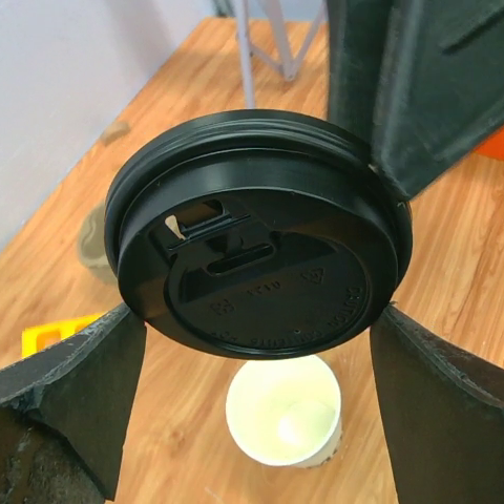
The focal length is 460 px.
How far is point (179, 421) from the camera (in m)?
0.47
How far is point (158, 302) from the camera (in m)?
0.12
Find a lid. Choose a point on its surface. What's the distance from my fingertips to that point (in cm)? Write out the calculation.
Where the fingertips would meet: pixel (258, 309), depth ≈ 14.9 cm
Lid: pixel (261, 264), depth ≈ 11.6 cm
Forward = object depth - fingertip depth = 11.6 - 14.9 = -3.3 cm
Right of the fingertips ≈ 0.1 cm
Down from the fingertips ≈ -1.5 cm
Distance = sqrt(forward^2 + right^2 + down^2) = sqrt((-3.3)^2 + 0.1^2 + (-1.5)^2) = 3.6 cm
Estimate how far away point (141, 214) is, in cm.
10.8
